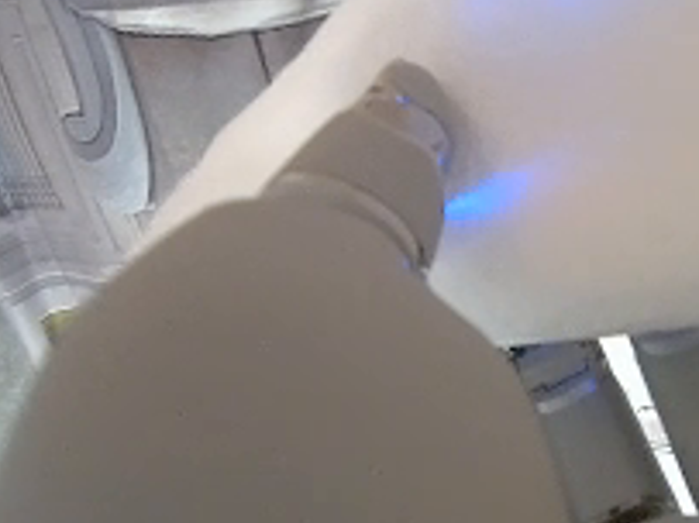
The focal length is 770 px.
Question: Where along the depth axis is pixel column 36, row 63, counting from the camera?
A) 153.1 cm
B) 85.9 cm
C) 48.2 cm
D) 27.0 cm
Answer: B

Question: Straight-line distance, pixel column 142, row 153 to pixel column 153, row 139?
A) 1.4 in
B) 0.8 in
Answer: B

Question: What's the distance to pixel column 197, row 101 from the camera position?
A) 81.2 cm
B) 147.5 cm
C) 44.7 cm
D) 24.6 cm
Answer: A

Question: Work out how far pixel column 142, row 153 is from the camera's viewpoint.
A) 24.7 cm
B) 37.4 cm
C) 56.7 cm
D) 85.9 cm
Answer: D

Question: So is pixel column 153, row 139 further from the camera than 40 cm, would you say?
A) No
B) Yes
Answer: B

